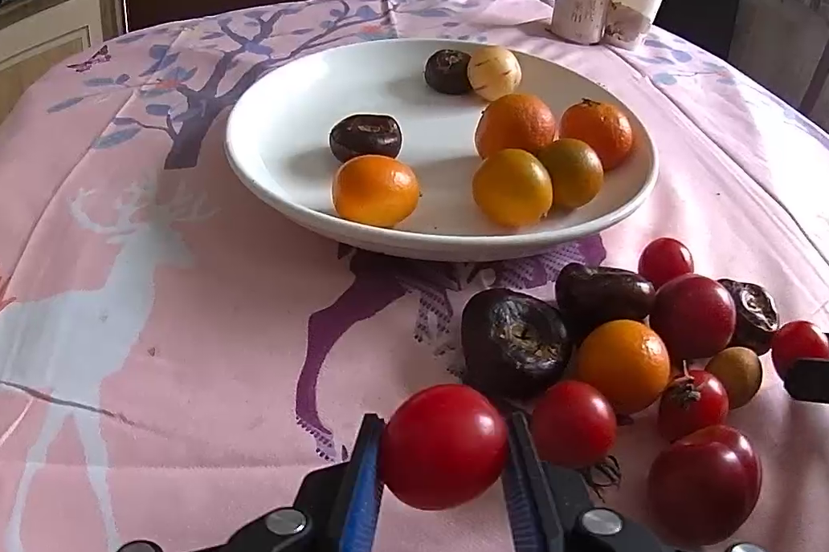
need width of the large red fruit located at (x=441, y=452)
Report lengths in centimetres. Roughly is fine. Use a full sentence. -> The estimated width of the large red fruit located at (x=441, y=452) is 3cm.
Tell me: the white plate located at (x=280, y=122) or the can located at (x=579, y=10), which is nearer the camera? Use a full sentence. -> Out of the white plate located at (x=280, y=122) and the can located at (x=579, y=10), closest to the camera is the white plate.
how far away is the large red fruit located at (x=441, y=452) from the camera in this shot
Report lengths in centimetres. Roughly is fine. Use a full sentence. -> The distance from the camera to the large red fruit located at (x=441, y=452) is 10cm.
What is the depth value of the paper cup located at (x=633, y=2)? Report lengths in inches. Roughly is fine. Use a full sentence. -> The distance between the lens and the paper cup located at (x=633, y=2) is 19in.
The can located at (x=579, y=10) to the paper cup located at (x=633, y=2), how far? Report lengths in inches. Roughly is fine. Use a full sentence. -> The can located at (x=579, y=10) and the paper cup located at (x=633, y=2) sit about 3in from each other.
